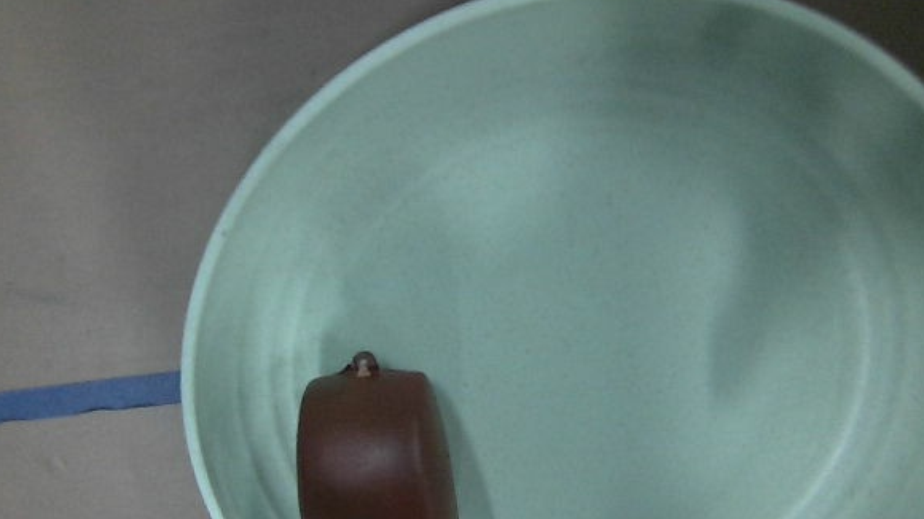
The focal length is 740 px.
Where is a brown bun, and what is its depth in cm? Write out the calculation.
Position in the image: (379, 487)
Edges: (298, 487), (452, 470)
Size in the image = sqrt((452 - 298)^2 + (487 - 470)^2) = 155 px
Physical size: about 3.7 cm
Distance = focal length * physical size / size in the image = 740 * 3.7 / 155 = 17.7 cm
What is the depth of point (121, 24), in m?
0.172
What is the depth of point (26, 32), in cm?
17.3
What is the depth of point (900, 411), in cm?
18.8
